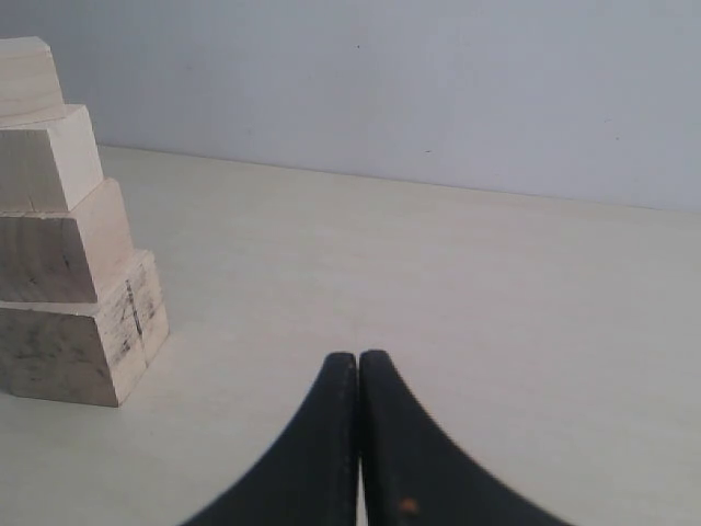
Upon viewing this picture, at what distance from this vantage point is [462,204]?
0.646 metres

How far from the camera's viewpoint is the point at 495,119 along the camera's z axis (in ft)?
2.084

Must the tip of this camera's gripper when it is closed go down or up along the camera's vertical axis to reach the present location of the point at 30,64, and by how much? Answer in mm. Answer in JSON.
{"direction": "up", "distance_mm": 130}

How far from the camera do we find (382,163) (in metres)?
0.702

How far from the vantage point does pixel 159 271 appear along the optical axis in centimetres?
51.3

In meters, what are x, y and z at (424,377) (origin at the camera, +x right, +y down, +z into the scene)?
(0.055, 0.098, 0.393)

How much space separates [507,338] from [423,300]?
7.8 cm

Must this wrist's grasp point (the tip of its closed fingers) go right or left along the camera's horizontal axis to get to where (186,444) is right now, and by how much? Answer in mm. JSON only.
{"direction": "left", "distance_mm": 103}

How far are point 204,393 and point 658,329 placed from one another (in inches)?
14.28

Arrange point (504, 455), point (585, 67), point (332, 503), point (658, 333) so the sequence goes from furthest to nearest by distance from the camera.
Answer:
point (585, 67)
point (658, 333)
point (504, 455)
point (332, 503)

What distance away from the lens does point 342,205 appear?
0.639 meters

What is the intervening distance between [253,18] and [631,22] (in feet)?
1.363

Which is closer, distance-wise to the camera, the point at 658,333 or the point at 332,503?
the point at 332,503

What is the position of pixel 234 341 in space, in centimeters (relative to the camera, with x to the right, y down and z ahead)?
(-9.0, 7.8, 42.6)

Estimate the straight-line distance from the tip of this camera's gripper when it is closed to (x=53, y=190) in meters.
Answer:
0.261

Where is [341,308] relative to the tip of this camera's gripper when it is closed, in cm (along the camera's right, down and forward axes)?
(-0.8, 2.4, 34.4)

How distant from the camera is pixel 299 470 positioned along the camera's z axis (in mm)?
74

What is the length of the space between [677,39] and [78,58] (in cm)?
73.0

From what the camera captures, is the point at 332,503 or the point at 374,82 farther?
the point at 374,82

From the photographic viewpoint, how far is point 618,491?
31.6 cm

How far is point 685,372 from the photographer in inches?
15.88

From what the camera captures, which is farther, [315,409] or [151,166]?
[151,166]

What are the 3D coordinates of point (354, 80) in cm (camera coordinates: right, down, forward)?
(0.7, -19.6, 65.7)

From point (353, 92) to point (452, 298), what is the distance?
0.311 metres

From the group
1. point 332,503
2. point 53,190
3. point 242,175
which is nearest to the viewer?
point 332,503

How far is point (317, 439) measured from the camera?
0.082 meters

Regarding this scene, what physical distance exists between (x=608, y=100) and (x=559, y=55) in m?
0.074
